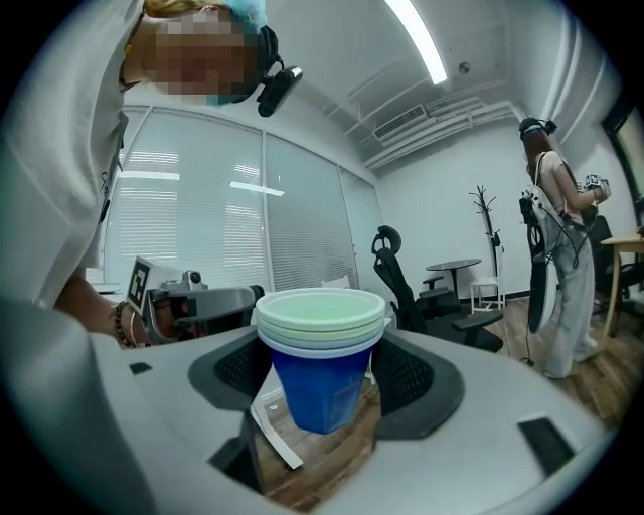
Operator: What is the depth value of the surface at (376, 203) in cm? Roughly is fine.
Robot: 265
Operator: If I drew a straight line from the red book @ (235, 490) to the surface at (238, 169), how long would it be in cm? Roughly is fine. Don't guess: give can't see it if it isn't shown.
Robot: can't see it
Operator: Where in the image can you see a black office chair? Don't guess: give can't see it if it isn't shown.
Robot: (403, 282)
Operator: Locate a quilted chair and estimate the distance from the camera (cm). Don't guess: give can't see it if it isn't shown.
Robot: can't see it
